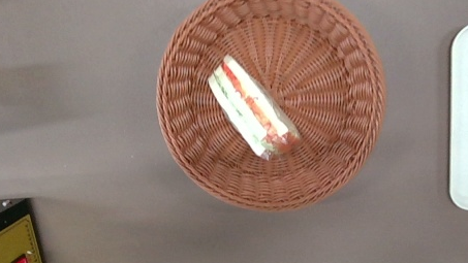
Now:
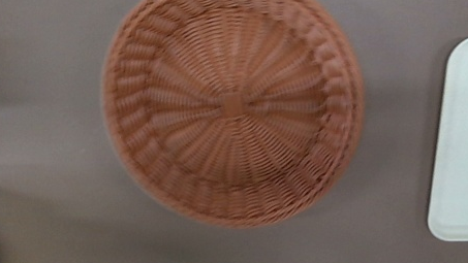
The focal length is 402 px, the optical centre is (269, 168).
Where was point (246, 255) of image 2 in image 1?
[286, 242]
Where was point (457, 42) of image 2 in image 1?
[457, 31]
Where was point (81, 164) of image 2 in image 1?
[131, 169]
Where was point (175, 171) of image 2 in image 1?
[220, 165]
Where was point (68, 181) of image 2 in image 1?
[120, 186]
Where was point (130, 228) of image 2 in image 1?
[177, 226]
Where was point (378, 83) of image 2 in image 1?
[393, 71]
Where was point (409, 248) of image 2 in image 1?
[436, 221]
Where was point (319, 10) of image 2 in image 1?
[342, 9]
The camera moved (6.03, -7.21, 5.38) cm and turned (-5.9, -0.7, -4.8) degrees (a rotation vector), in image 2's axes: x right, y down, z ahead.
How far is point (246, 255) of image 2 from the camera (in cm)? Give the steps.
Same point in image 1: (286, 242)
Lens distortion: small
With the camera's turn undone = (286, 242) rotated by (5.9, 0.7, 4.8) degrees = (286, 201)
Disparity in y = 201 - 255 = -54 px
Pixels from centre = 201 - 168 = 33 px
Depth = (focal length * move down - pixels from centre * move ahead) / disparity = (402 * (-7.21) - 33 * 5.38) / (-54) = (-2898.42 - 177.54) / (-54) = -3075.96 / (-54) = 57.0 cm
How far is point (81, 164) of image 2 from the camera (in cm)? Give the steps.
Same point in image 1: (131, 169)
Lens distortion: small
With the camera's turn undone = (131, 169) rotated by (5.9, 0.7, 4.8) degrees = (138, 116)
Disparity in x = 138 - 81 = 57 px
Pixels from centre = 138 - 269 = -131 px
Depth = (focal length * move right - pixels from centre * move ahead) / disparity = (402 * 6.03 - (-131) * 5.38) / 57 = (2424.06 - (-704.78)) / 57 = 3128.84 / 57 = 54.9 cm
